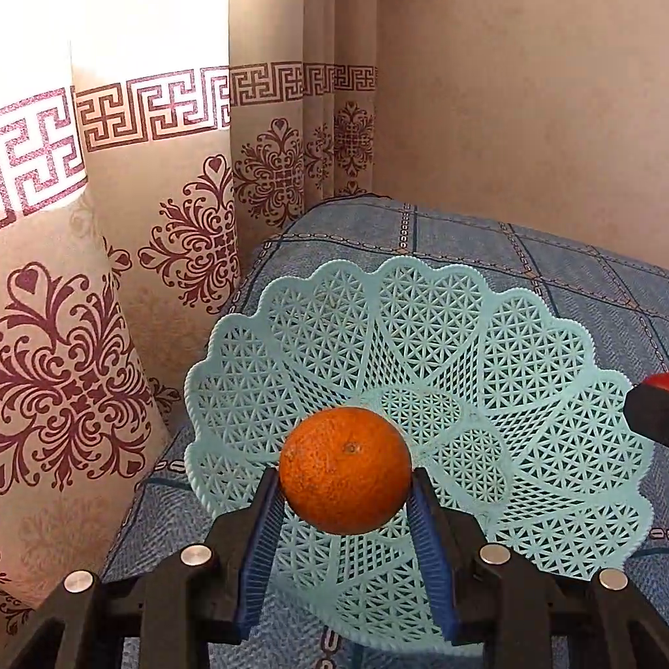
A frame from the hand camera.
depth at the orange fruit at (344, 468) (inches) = 4
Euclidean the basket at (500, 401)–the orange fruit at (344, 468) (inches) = 6
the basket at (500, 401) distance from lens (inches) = 9
